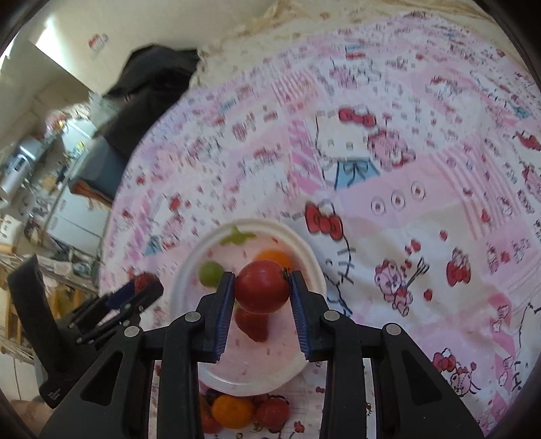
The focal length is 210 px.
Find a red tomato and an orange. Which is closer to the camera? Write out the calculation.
Red tomato: at (262, 287), depth ≈ 10.3 cm
Orange: at (279, 255), depth ≈ 19.5 cm
Comparison: 10.3 < 19.5
Closer: red tomato
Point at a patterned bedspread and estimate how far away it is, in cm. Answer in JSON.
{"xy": [391, 139], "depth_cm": 18.5}
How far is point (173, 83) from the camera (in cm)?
80.3
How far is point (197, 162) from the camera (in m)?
0.375
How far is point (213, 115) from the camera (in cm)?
44.7
